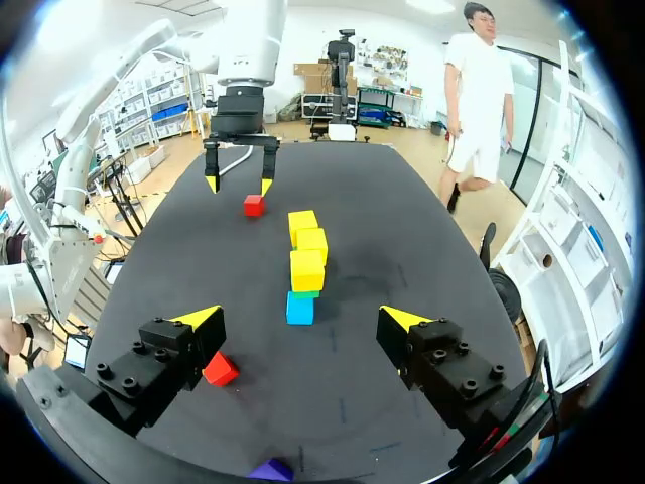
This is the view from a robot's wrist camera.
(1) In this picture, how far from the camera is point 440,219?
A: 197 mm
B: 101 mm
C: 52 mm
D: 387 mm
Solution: D
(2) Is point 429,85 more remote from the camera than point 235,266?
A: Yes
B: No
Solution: A
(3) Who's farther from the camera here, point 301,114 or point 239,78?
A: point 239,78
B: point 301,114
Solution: B
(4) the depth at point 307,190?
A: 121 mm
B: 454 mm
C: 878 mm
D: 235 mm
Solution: B
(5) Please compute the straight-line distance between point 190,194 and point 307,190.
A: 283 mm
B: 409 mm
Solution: A
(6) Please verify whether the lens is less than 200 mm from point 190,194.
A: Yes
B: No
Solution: B
